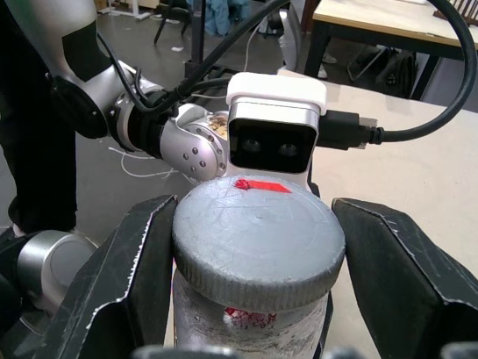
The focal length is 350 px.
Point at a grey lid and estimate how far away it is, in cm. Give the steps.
Pixel: (258, 250)
Edges: (174, 244), (344, 244)
Size in pixels = 344 - 174 = 170 px
Actual size: about 4.2 cm
Depth = focal length * actual size / size in pixels = 350 * 4.2 / 170 = 8.6 cm
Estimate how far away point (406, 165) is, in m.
0.464
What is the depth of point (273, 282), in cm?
7.5
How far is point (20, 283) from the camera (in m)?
0.374
